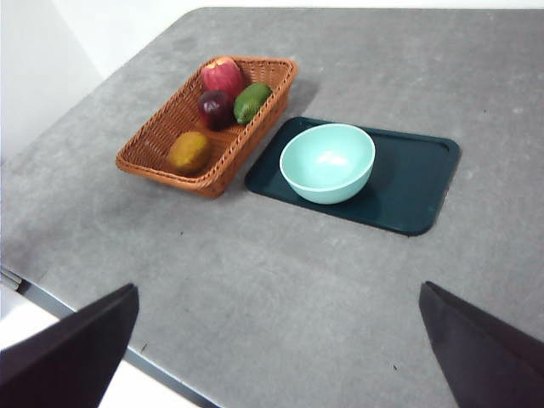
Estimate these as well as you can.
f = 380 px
Input: If the centre marker had to be moved to sit on the yellow-brown fruit, should the marker go left or right?
Output: left
Input: In an upside-down mirrored copy of this picture, flipped only top to bottom, which half holds the part of the plate at pixel column 407, row 178: left or right?
Output: right
Input: Suppose a robot drags the yellow-brown fruit a little to the right. Relative to the image, is that away from the centre or toward the centre?
Output: toward the centre
